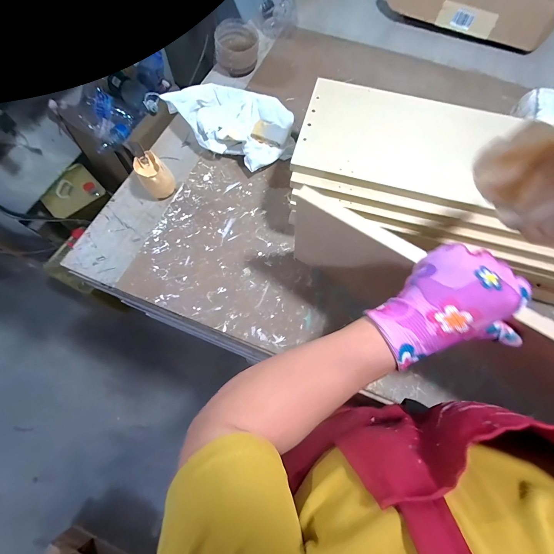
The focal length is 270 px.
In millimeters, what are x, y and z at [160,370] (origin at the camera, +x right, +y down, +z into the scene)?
(-565, 451, 1319)

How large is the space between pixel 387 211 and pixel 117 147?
4.067 ft

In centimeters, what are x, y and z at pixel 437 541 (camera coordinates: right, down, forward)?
(7.8, 12.9, 13.2)

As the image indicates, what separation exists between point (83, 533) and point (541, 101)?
188.4cm

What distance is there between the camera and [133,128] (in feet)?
3.860

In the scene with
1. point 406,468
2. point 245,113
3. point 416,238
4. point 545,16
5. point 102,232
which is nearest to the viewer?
point 406,468

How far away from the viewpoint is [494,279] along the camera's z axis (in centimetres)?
23.4

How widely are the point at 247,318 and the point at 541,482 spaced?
1.165 feet

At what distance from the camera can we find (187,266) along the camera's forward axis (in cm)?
48.0

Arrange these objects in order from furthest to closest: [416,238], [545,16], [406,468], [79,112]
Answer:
1. [79,112]
2. [545,16]
3. [416,238]
4. [406,468]

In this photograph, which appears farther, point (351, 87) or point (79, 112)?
point (79, 112)

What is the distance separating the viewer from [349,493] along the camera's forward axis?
0.576 feet

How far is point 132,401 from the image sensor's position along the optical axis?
50.80 inches

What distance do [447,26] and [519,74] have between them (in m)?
0.235

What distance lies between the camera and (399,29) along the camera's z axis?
79.4cm

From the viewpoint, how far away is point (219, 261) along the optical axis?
1.593 ft

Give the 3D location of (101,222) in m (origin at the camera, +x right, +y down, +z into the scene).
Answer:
(-0.333, -0.103, 0.517)

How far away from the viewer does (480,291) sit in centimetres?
23.4

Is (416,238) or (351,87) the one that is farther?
(351,87)

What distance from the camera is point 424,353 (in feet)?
0.799

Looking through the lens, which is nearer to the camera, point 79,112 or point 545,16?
point 545,16

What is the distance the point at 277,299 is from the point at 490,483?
33.0 centimetres

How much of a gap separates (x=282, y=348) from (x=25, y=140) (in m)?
1.387
